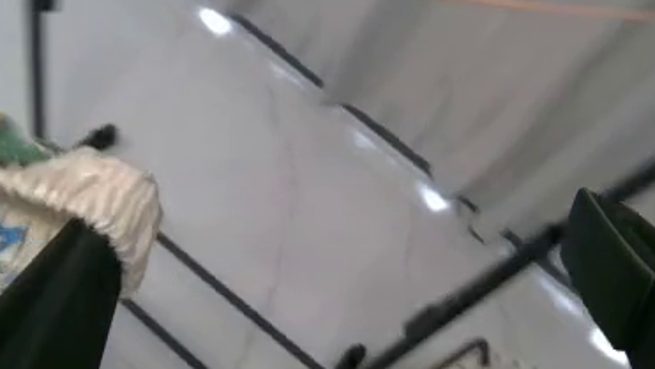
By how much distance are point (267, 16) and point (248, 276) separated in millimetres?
748

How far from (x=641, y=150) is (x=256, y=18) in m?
1.02

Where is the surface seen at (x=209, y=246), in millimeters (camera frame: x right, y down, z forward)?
(-258, 134, 1231)

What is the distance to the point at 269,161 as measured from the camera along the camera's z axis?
1.42 m

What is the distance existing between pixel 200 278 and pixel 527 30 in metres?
0.88

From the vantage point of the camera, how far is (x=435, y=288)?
141.5 cm

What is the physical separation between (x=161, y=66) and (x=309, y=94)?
15.80 inches

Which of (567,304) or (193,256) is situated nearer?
(193,256)

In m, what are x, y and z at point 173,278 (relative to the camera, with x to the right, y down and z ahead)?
(-0.317, 0.193, 1.160)

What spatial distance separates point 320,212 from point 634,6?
0.78 meters

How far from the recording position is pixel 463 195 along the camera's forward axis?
5.104 ft

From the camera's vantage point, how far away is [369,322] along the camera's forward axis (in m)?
1.29

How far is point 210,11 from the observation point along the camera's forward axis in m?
1.60

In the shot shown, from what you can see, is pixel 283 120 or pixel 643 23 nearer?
pixel 643 23

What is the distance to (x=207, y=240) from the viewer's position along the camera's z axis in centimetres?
123.7

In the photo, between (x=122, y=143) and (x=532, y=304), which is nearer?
(x=122, y=143)

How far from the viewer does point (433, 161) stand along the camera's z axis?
1.57 m

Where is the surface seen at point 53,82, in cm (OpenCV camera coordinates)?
(-62.4, -23.3, 129.6)

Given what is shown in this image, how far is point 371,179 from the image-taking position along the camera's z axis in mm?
1525

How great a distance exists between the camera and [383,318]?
1309mm

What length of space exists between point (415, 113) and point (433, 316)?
2.919ft
